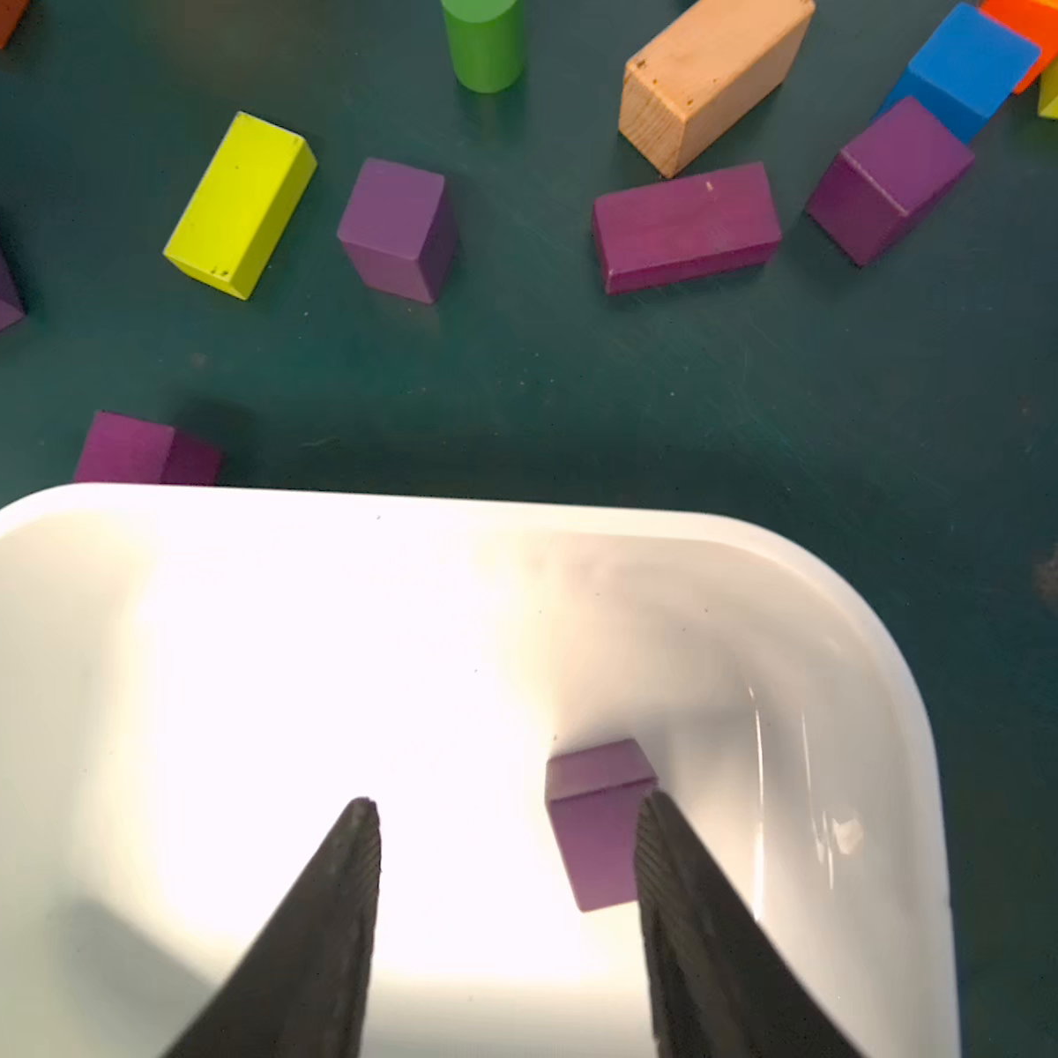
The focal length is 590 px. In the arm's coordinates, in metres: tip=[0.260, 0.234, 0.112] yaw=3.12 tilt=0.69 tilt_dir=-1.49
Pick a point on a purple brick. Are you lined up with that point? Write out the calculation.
Purple brick: at (597, 825)
Spot straight below the gripper: (522, 746)
Gap right in the image ≈ 0.021 m
Gap up in the image ≈ -0.015 m
Image right, in the arm's axes = (cos(yaw), sin(yaw)) = (cos(3.12), sin(3.12)) = (-1.000, 0.022)
Image up, in the arm's axes = (-sin(yaw), cos(yaw)) = (-0.022, -1.000)
Move = gap right × image right + gap up × image up = 0.021 × (-1.000, 0.022) + (-0.015) × (-0.022, -1.000) = (-0.021, 0.015) m
Goal = tip + move = (0.260, 0.234) + (-0.021, 0.015) = (0.239, 0.249) m
Length of the move = √((-0.021)² + 0.015²) = 0.026 m
Lined up (within 0.02 m)? 0.026 ≥ 0.02, so no
